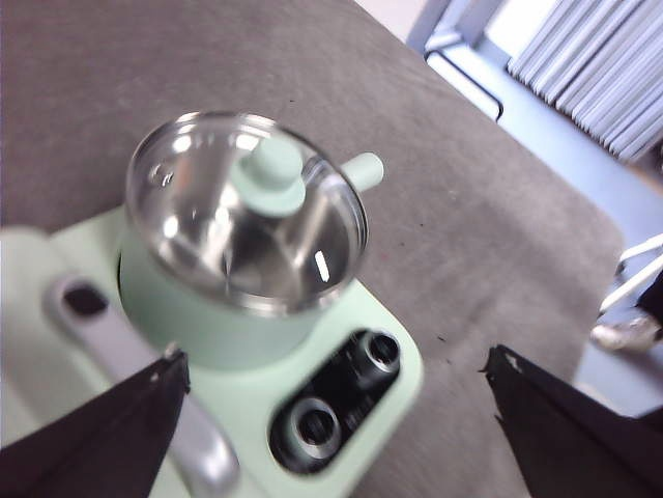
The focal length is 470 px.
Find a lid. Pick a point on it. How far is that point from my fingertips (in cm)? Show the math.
Where the fingertips would meet: at (343, 362), depth ≈ 12.3 cm
Lid: at (240, 208), depth ≈ 28.7 cm
Ahead = object depth - fingertip depth = 28.7 - 12.3 = 16.4 cm
Right of the fingertips ≈ -6.1 cm
Down from the fingertips ≈ -5.5 cm
Distance = sqrt(ahead^2 + right^2 + down^2) = sqrt(16.4^2 + (-6.1)^2 + (-5.5)^2) = 18.3 cm
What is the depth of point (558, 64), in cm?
316.6
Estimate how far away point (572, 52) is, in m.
3.080
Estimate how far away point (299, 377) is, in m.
0.340
